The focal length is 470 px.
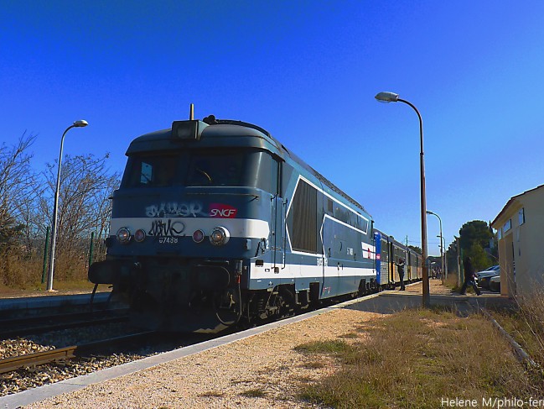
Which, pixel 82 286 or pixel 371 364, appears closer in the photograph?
pixel 371 364

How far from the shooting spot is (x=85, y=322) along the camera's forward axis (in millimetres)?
10210

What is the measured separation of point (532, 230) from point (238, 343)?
12080mm

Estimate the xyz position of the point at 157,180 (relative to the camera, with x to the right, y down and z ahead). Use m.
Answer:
(-2.09, -0.44, 8.49)

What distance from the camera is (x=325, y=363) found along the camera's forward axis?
6013 millimetres

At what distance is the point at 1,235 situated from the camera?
72.8 ft

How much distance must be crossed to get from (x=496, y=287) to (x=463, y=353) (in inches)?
909

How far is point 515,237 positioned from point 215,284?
49.6ft

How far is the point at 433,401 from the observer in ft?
13.6

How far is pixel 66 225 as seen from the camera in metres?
30.0

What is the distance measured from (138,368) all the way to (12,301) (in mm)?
9578

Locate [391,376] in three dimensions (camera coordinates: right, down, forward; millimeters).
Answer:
(1246, 1788, 4882)

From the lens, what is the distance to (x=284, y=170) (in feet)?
30.1

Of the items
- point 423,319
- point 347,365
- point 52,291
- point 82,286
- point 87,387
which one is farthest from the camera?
point 82,286

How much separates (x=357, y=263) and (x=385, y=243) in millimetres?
8772

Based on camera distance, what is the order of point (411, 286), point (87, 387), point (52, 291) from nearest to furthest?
point (87, 387), point (52, 291), point (411, 286)

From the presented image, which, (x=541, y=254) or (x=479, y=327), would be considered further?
(x=541, y=254)

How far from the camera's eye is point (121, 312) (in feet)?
43.2

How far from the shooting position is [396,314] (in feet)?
38.8

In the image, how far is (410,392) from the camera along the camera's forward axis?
4.42 metres

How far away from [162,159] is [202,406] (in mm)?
5306

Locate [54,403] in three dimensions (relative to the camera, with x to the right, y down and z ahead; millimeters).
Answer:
(-1986, 1810, 4239)

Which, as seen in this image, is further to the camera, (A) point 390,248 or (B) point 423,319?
(A) point 390,248
